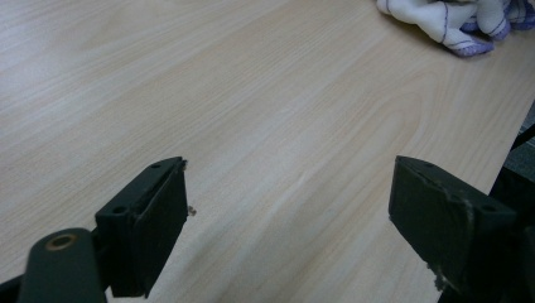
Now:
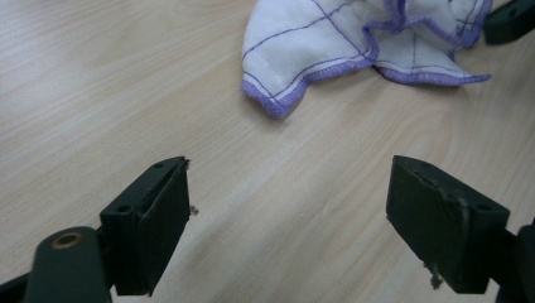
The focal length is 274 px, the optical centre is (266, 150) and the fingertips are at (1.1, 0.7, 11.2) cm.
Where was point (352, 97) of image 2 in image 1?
[331, 78]
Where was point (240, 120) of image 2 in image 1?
[222, 100]
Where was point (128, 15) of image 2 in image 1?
[114, 2]
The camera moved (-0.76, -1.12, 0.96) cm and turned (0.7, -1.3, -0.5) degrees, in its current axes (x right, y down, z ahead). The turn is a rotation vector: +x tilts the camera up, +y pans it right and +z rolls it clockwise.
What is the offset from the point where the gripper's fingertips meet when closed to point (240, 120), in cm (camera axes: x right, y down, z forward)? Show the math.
Same point in image 1: (222, 100)
Lens distortion: small
Without the rotation = (222, 100) rotated by (-0.7, 1.3, 0.5) degrees = (229, 103)
Disparity in y = 103 - 120 = -17 px
Pixels from centre = 103 - 150 = -47 px
Depth = (focal length · move down - pixels from centre · move ahead) / disparity = (274 · (-1.12) - (-47) · 0.96) / (-17) = (-306.88 - (-45.12)) / (-17) = -261.76 / (-17) = 15.4 cm
Right of the camera = (x - centre x) · depth / focal length = (240 - 266) · 15.4 / 274 = -1.5 cm
Down from the camera = (y - centre y) · depth / focal length = (120 - 150) · 15.4 / 274 = -1.7 cm
Offset = (right, down, depth) - fingertips = (-1.5, -1.7, 15.4) - (1.1, 0.7, 11.2) = (-2.6, -2.4, 4.2) cm
Between the fingers? no
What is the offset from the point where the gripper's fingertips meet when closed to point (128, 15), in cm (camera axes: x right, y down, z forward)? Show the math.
Same point in image 1: (114, 2)
Lens distortion: small
Without the rotation = (114, 2) rotated by (-0.7, 1.3, 0.5) degrees = (124, 7)
Disparity in y = 7 - 15 = -8 px, too small to triangulate
Depth ≈ 20.1 cm
Right of the camera = (x - centre x) · depth / focal length = (128 - 266) · 20.1 / 274 = -10.1 cm
Down from the camera = (y - centre y) · depth / focal length = (15 - 150) · 20.1 / 274 = -9.9 cm
Offset = (right, down, depth) - fingertips = (-10.1, -9.9, 20.1) - (1.1, 0.7, 11.2) = (-11.2, -10.6, 8.9) cm
Between the fingers? no
